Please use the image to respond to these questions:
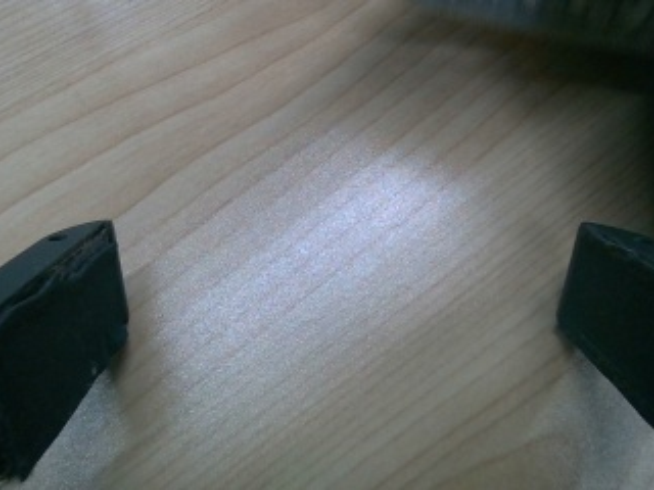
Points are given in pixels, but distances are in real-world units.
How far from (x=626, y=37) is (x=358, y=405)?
0.403ft

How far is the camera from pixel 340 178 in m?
0.11

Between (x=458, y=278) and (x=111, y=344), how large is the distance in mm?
73

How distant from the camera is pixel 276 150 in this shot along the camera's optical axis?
0.11 m

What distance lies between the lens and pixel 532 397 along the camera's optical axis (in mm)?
90

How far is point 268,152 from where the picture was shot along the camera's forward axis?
110mm

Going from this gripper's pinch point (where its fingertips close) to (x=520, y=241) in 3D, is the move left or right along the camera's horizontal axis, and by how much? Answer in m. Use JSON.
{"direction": "right", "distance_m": 0.038}

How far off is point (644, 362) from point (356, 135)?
0.249ft

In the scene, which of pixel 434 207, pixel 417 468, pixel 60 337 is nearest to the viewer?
pixel 60 337

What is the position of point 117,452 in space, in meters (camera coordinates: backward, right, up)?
(-0.082, -0.040, -0.039)

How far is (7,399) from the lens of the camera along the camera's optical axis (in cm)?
5.4

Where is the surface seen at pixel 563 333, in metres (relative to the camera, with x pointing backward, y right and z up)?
(-0.096, 0.050, -0.019)

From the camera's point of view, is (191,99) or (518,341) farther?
(191,99)

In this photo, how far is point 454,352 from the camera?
93 millimetres

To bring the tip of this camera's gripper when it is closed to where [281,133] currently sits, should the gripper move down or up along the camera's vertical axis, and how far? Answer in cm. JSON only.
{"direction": "up", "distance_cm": 3.5}

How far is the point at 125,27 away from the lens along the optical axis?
0.12 m

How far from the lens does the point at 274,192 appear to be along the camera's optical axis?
0.346 feet

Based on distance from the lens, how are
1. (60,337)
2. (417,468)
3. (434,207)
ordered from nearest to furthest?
(60,337), (417,468), (434,207)

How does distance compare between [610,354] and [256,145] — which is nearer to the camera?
[610,354]

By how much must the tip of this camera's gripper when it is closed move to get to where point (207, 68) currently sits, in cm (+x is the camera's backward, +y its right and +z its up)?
(-0.7, -4.0, 5.5)

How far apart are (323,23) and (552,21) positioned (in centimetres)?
6.4

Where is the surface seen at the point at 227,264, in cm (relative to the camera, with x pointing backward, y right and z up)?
(-9.8, -2.2, -0.4)

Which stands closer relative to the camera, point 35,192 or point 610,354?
point 610,354

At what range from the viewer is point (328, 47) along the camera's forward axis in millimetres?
125

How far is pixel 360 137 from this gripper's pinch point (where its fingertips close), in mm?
34

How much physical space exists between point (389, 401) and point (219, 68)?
9.5 centimetres

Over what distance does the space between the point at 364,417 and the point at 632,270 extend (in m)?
0.05
